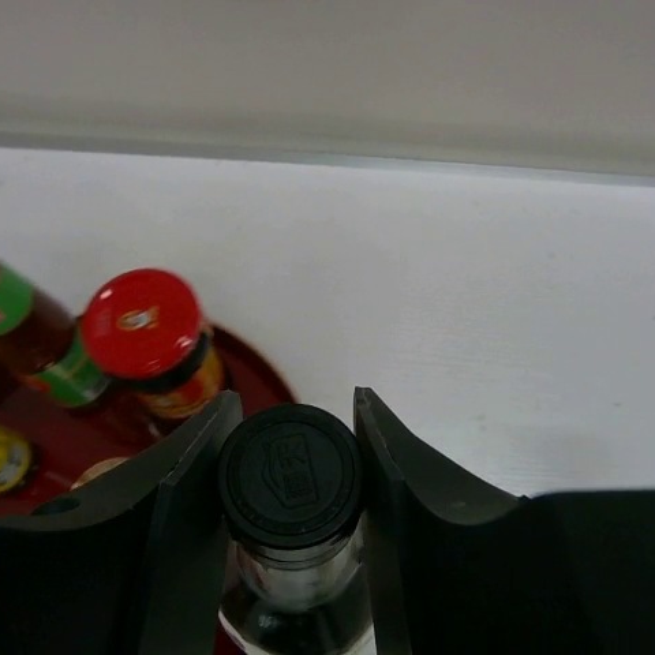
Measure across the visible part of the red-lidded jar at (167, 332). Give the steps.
Actual span ≈ 5.8 cm
Endpoints: (119, 380), (197, 303)
Span in pixels = sqrt((197 - 119)^2 + (380 - 303)^2) = 110 px
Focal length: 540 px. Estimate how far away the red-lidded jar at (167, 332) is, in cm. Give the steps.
Depth = focal length * actual span / span in pixels = 540 * 5.8 / 110 = 28.5 cm
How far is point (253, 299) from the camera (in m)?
0.46
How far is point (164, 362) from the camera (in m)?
0.29
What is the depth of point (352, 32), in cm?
42.0
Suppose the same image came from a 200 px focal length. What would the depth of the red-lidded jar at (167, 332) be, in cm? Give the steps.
Depth = focal length * actual span / span in pixels = 200 * 5.8 / 110 = 10.5 cm
